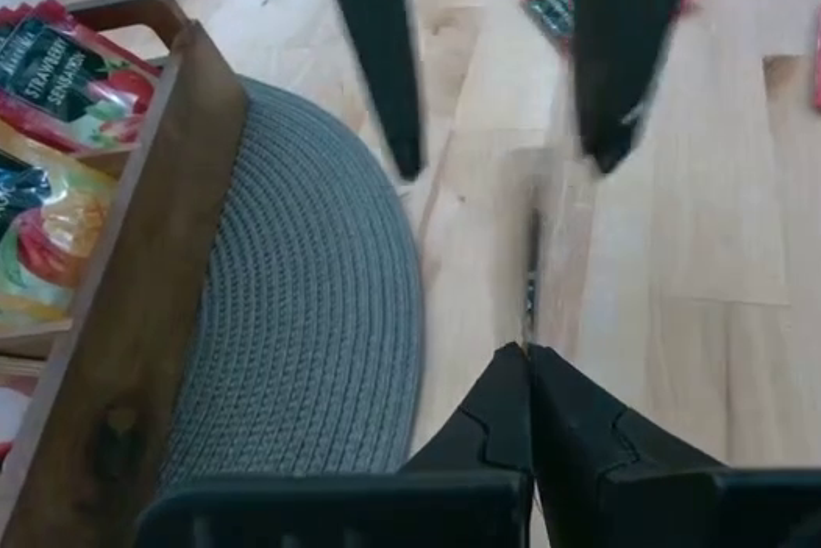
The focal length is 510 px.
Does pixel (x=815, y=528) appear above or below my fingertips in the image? below
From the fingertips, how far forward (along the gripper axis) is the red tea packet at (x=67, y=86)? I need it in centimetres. 11.7 cm
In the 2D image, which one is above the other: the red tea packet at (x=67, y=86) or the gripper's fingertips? the red tea packet at (x=67, y=86)
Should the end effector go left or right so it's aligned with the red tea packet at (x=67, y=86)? left
